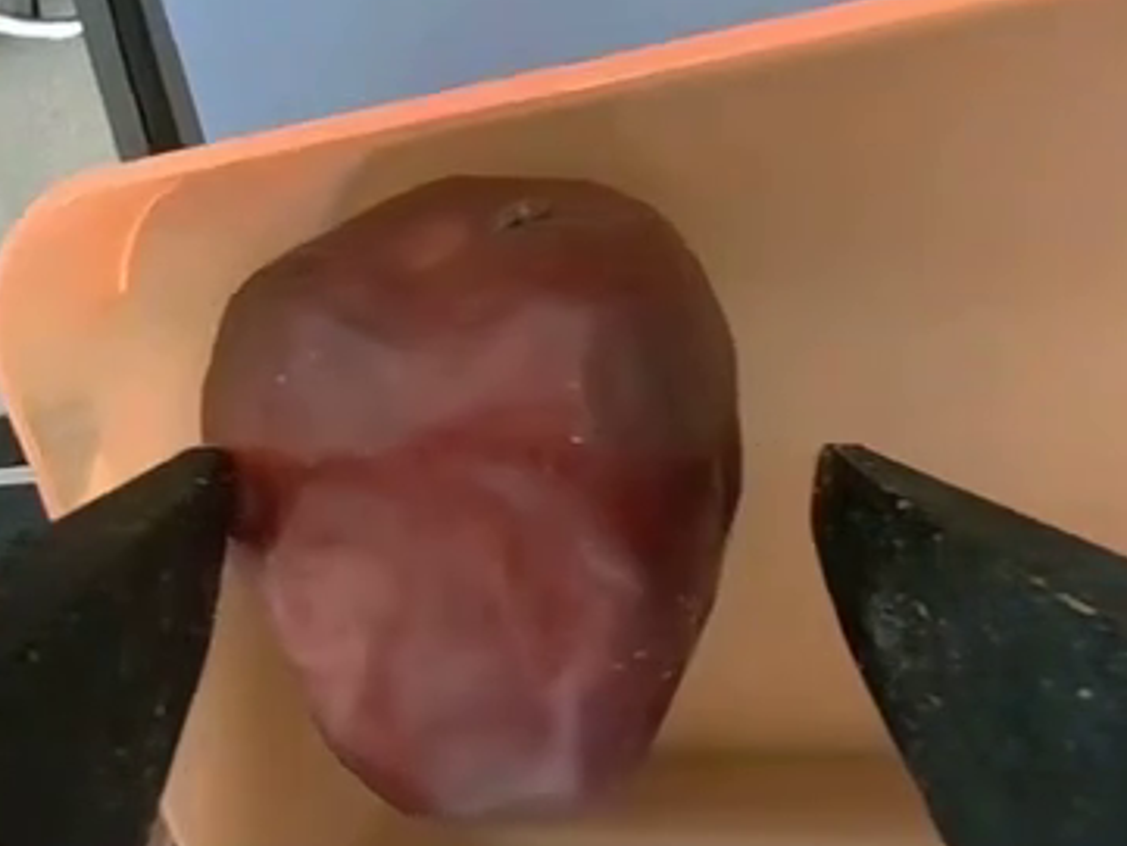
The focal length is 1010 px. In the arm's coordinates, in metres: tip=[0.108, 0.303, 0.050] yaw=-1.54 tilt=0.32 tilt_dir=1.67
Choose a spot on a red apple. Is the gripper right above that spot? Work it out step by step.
Red apple: at (479, 522)
Spot straight below the gripper: (517, 480)
Gap right in the image: about 0.000 m
Gap up in the image: about 0.006 m, after correcting for the viewing angle (in raw pixels, the point is below the landing spot)
Image right, in the arm's axes = (cos(yaw), sin(yaw)) = (cos(-1.54), sin(-1.54)) = (0.031, -1.000)
Image up, in the arm's axes = (-sin(yaw), cos(yaw)) = (1.000, 0.031)
Move = gap right * image right + gap up * image up = 0.000 * (0.031, -1.000) + 0.006 * (1.000, 0.031) = (0.006, 0.000) m
Goal = tip + move = (0.108, 0.303) + (0.006, 0.000) = (0.114, 0.303) m
Length of the move = sqrt(0.006^2 + 0.000^2) = 0.006 m
Lined up (within 0.02 m)? 0.006 < 0.02, so yes
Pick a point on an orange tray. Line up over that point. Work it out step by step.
Orange tray: at (1041, 213)
Spot straight below the gripper: (517, 480)
Gap right in the image: about 0.059 m
Gap up in the image: about 0.020 m
Image right, in the arm's axes = (cos(yaw), sin(yaw)) = (cos(-1.54), sin(-1.54)) = (0.031, -1.000)
Image up, in the arm's axes = (-sin(yaw), cos(yaw)) = (1.000, 0.031)
Move = gap right * image right + gap up * image up = 0.059 * (0.031, -1.000) + 0.020 * (1.000, 0.031) = (0.022, -0.058) m
Goal = tip + move = (0.108, 0.303) + (0.022, -0.058) = (0.130, 0.245) m
Length of the move = sqrt(0.022^2 + (-0.058)^2) = 0.062 m
Already lined up (within 0.02 m)? 0.062 >= 0.02, so no
